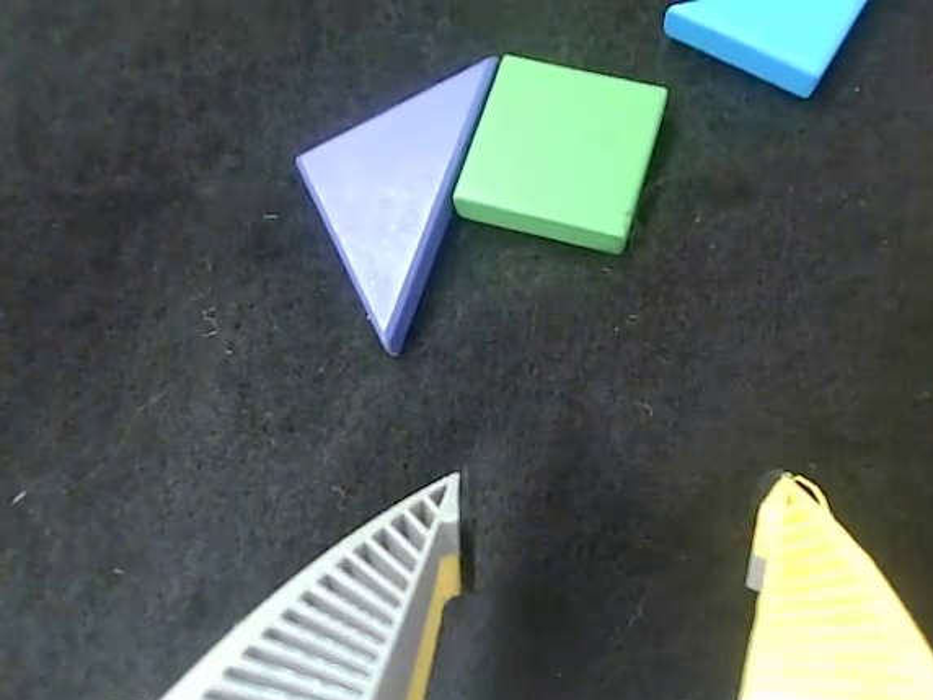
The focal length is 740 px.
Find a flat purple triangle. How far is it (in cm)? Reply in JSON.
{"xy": [382, 196], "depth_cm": 15.8}
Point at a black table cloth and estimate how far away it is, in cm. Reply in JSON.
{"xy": [196, 490], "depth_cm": 15.6}
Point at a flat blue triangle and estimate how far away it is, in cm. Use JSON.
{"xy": [767, 33], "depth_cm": 15.7}
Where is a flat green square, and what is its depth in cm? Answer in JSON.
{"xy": [563, 150], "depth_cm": 15.4}
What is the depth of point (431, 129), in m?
0.16
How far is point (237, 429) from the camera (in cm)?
15.8
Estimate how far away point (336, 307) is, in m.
0.16
